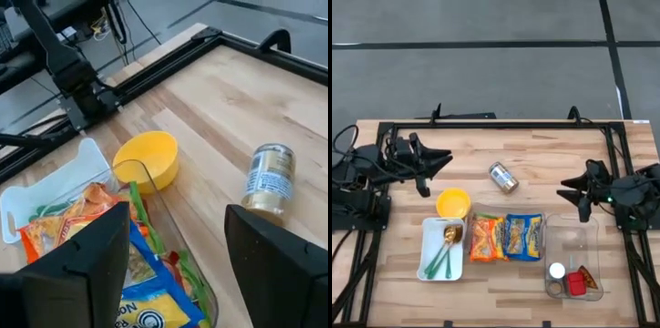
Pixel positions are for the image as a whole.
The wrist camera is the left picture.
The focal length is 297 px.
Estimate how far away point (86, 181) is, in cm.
56.8
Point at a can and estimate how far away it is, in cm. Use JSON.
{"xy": [267, 179], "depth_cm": 37.5}
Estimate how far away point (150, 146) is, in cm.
54.0
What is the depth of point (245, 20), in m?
2.61
